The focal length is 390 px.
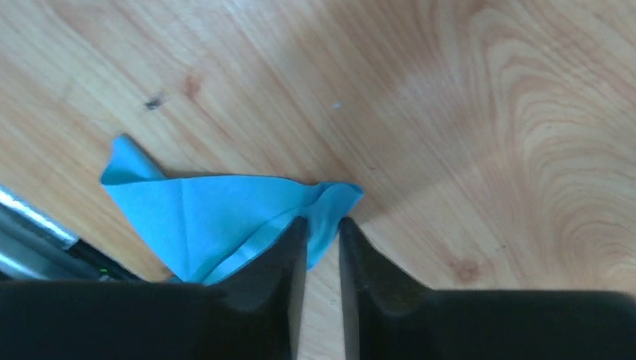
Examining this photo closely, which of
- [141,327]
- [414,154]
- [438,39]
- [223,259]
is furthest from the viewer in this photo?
[223,259]

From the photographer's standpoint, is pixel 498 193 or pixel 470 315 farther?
pixel 498 193

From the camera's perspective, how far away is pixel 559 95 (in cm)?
11.9

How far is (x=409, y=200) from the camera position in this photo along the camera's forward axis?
0.473 ft

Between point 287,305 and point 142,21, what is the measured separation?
0.094 m

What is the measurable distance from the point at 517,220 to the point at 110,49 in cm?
15.5

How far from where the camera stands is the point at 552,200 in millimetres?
141

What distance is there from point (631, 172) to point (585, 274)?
0.169ft

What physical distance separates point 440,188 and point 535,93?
0.044 meters

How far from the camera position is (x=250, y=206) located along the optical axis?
143 mm

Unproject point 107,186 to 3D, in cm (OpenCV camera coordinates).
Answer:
(-7.6, 0.2, 13.9)

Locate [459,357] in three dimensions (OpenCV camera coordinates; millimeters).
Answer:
(11, 14, 30)

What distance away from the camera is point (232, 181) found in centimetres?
14.0

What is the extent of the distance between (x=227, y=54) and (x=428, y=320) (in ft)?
0.341

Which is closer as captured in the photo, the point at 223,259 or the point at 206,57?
the point at 206,57

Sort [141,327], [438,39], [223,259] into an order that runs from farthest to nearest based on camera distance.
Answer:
[223,259] > [438,39] > [141,327]

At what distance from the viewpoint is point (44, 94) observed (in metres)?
0.127

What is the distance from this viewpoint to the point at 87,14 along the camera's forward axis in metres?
0.112

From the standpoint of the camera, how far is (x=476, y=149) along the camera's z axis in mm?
131

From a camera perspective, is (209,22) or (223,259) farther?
(223,259)

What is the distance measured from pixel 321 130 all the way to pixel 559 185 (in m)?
0.090

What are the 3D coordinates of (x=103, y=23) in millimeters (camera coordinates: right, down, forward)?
(-64, -46, 114)

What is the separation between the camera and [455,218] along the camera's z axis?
0.485 ft
